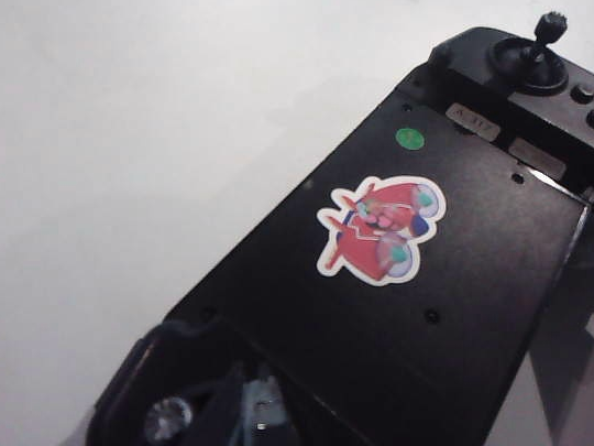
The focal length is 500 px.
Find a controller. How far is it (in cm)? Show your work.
Location: (371, 318)
Edges: (289, 194), (498, 406)
Span in pixels = √((498 - 289)² + (406 - 194)²) = 298 px
Real span ≈ 8.1 cm
Distance = focal length · real span / span in pixels = 500 · 8.1 / 298 = 13.6 cm
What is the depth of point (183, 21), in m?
0.220
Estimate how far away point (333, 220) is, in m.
0.153
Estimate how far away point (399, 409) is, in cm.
12.5
